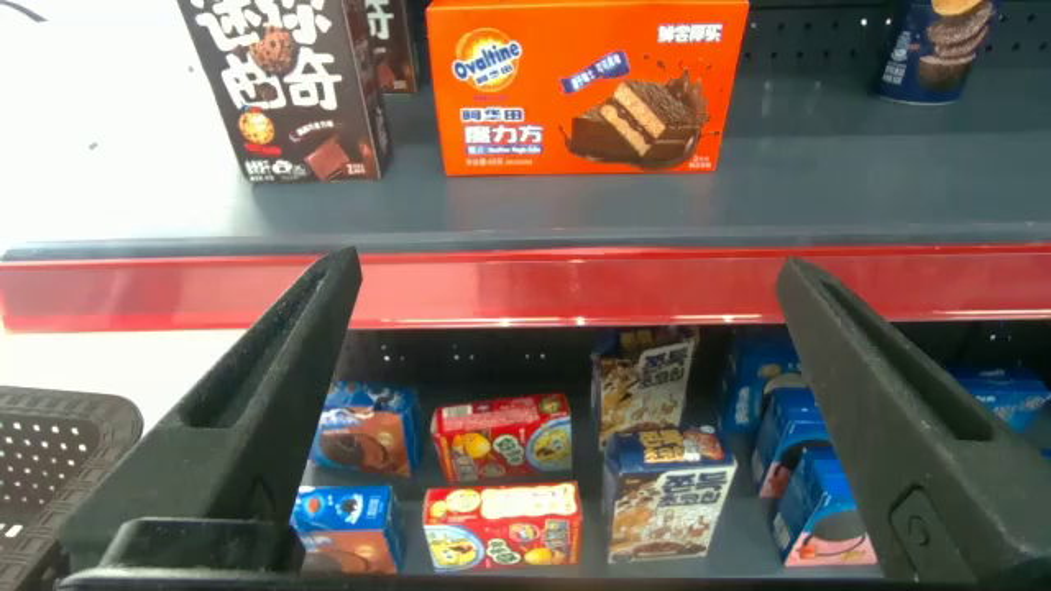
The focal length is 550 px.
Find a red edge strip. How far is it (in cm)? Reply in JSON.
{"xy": [564, 286], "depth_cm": 28.1}
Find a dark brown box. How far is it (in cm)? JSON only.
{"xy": [283, 48], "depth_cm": 29.1}
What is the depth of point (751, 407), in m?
0.587
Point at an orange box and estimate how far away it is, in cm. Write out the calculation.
Location: (585, 82)
Opposite edges: (436, 87), (731, 87)
Size in the image = 731 − 436 = 295 px
True size ≈ 16.7 cm
Depth = focal length × true size / size in the image = 550 × 16.7 / 295 = 31.1 cm
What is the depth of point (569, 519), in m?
0.490
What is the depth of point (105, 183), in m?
0.336
